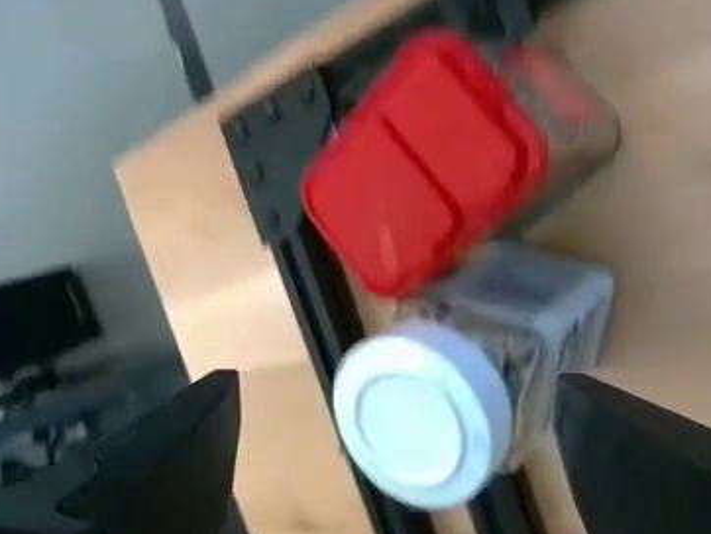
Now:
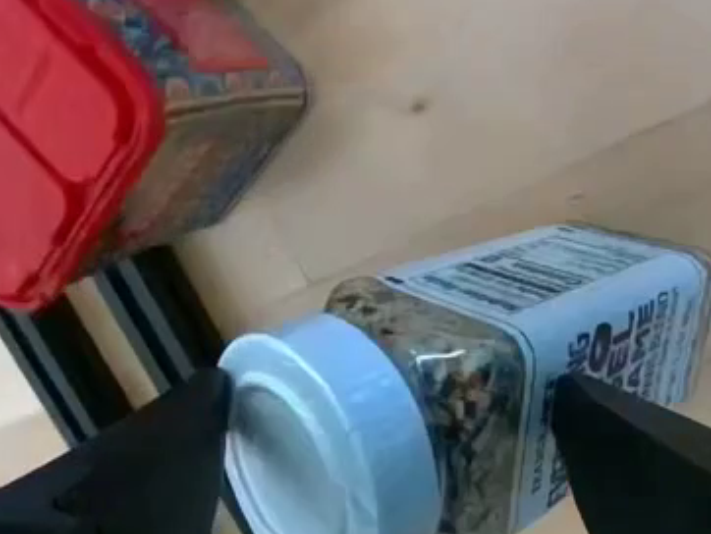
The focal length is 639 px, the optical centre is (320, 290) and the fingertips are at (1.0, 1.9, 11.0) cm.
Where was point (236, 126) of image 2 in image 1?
[570, 164]
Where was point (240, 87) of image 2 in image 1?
[585, 136]
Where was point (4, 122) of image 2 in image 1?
[413, 158]
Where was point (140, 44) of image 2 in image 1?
[529, 106]
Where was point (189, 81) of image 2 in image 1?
[559, 134]
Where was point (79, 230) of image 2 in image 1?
[458, 243]
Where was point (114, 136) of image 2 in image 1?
[510, 177]
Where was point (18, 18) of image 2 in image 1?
[445, 84]
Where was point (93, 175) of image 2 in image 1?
[482, 203]
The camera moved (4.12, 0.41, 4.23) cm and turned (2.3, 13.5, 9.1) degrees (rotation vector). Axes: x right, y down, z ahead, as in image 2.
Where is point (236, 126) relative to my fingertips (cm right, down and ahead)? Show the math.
In image 1: (570, 164)
Lens distortion: small
Corrected for the turn = (570, 164) rotated by (-2.3, -13.5, -9.1) degrees = (389, 173)
Parallax in x = 389 - 236 = 153 px
Pixels from centre = 389 - 320 = 69 px
Depth = (focal length × move right - pixels from centre × move ahead) / parallax = (639 × 4.12 - 69 × 4.23) / 153 = (2632.68 - 291.87) / 153 = 2340.81 / 153 = 15.3 cm
Right of the camera = (x - centre x) × depth / focal length = (236 - 320) × 15.3 / 639 = -2.0 cm
Down from the camera = (y - centre y) × depth / focal length = (126 - 290) × 15.3 / 639 = -3.9 cm
From the fingertips = (right, down, depth) - fingertips = (-2.0, -3.9, 15.3) - (1.0, 1.9, 11.0) = (-3.0, -5.8, 4.3) cm
Between the fingers? no
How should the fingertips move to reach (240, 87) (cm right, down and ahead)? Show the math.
In image 1: (585, 136)
Lens distortion: small
Corrected for the turn = (585, 136) rotated by (-2.3, -13.5, -9.1) degrees = (397, 146)
Parallax in x = 397 - 240 = 157 px
Pixels from centre = 397 - 320 = 77 px
Depth = (focal length × move right - pixels from centre × move ahead) / parallax = (639 × 4.12 - 77 × 4.23) / 157 = (2632.68 - 325.71) / 157 = 2306.97 / 157 = 14.7 cm
Right of the camera = (x - centre x) × depth / focal length = (240 - 320) × 14.7 / 639 = -1.8 cm
Down from the camera = (y - centre y) × depth / focal length = (87 - 290) × 14.7 / 639 = -4.7 cm
From the fingertips = (right, down, depth) - fingertips = (-1.8, -4.7, 14.7) - (1.0, 1.9, 11.0) = (-2.8, -6.6, 3.7) cm
Between the fingers? no
